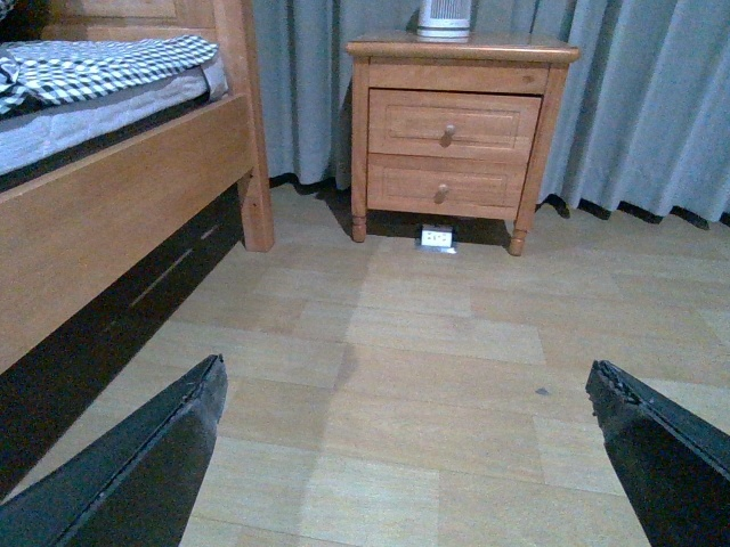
**Question:** Tell me the distance from the camera to point column 543, row 498. Measure in cm.
**Answer:** 61.5 cm

**Question:** Tell me the distance from the camera to point column 400, row 149. Measure in cm.
**Answer:** 106.0 cm

**Question:** distance from camera to point column 686, row 368? Measure in cm.
**Answer:** 83.9 cm

**Question:** How far does the camera sit from point column 435, row 161? Measure in cm.
**Answer:** 106.2 cm

**Question:** Say the depth of point column 269, row 305. Measure in cm.
**Answer:** 100.4 cm

**Question:** how far away is point column 580, row 30 from the camera in this shot
Measure in cm.
**Answer:** 107.2 cm

**Question:** Could you work out the distance between point column 611, row 269 and point column 269, row 305? Measure in cm.
**Answer:** 85.2 cm

